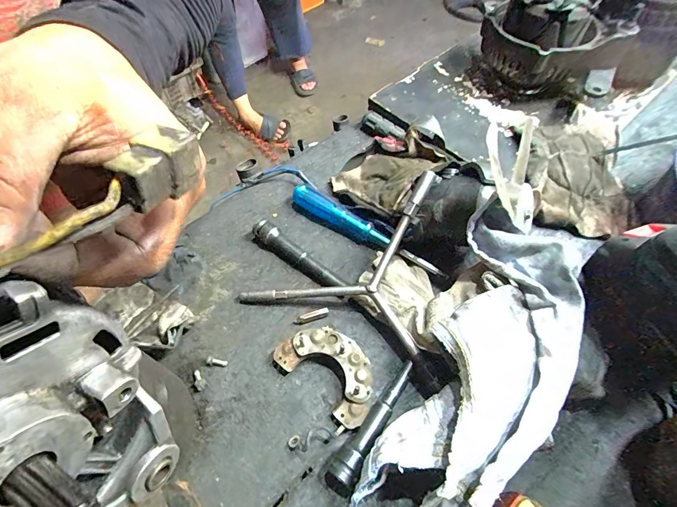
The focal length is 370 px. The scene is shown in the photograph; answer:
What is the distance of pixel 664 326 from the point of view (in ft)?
0.941

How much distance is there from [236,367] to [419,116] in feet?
1.272

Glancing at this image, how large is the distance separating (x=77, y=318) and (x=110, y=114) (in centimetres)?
7.9

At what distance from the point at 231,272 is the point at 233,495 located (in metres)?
0.206

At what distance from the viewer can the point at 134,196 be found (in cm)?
11.4

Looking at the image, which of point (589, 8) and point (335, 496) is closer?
point (335, 496)

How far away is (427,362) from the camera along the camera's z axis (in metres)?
0.323

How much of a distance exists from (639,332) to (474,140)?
0.925ft

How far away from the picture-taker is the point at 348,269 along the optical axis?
0.402 meters

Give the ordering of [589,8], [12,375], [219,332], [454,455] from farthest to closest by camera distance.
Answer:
[589,8] → [219,332] → [454,455] → [12,375]

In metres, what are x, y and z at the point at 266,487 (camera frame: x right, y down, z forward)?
(-0.057, 0.184, 0.291)

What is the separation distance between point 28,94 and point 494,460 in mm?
299

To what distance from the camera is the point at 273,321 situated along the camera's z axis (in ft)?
1.207

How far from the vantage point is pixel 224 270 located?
0.401 m

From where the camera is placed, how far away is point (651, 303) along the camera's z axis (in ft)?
0.952

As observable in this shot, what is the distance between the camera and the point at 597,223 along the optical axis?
424 millimetres

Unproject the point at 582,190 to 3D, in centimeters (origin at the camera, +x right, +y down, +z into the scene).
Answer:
(28.0, -7.2, 42.5)

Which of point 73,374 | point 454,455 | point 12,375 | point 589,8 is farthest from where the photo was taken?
point 589,8

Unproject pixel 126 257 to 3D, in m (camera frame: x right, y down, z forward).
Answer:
(-0.079, 0.002, 0.137)

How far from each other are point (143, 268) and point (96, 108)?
0.206ft

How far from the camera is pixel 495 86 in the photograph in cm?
53.0

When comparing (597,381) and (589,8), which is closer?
(597,381)
